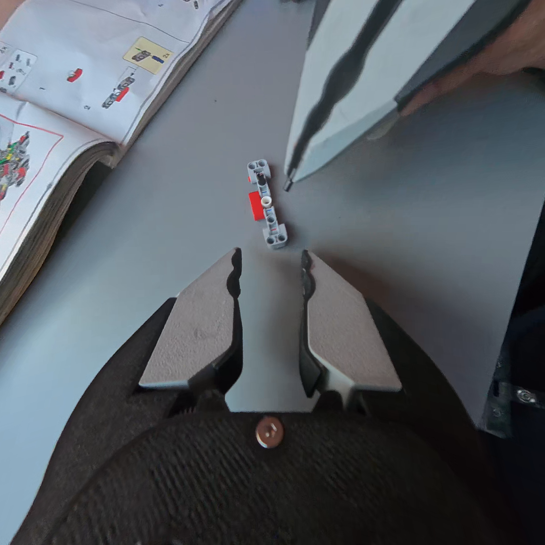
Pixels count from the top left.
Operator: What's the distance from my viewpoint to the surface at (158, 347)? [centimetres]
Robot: The depth is 7.3 centimetres.
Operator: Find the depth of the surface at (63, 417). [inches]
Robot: Estimated at 5.9 inches.
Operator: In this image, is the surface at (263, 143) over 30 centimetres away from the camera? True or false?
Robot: false
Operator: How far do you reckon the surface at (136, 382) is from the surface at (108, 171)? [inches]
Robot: Roughly 8.0 inches in a straight line.
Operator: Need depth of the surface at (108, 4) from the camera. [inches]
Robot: Somewhere near 9.0 inches.
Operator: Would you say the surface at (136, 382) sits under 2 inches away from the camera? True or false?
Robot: false
